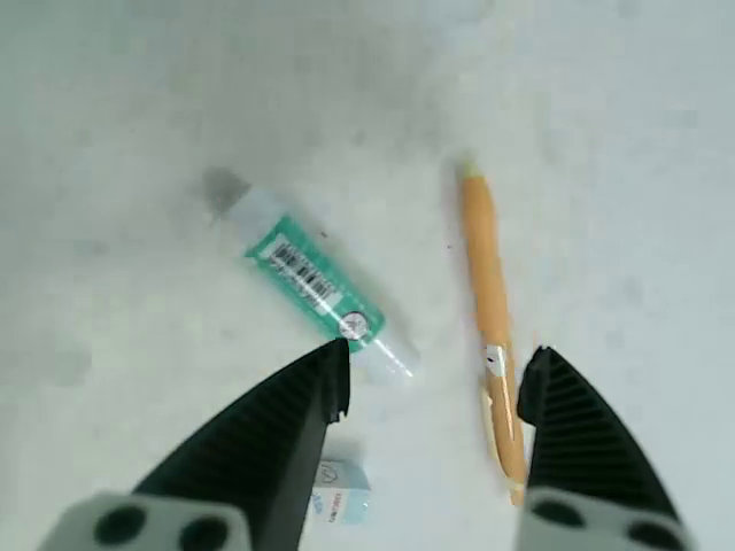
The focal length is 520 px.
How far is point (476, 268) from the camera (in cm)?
20.4
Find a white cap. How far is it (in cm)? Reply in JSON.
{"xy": [388, 361], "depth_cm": 19.3}
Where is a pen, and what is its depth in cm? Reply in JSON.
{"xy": [478, 211], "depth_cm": 19.7}
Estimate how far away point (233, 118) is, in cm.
16.8
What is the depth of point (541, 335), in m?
0.22
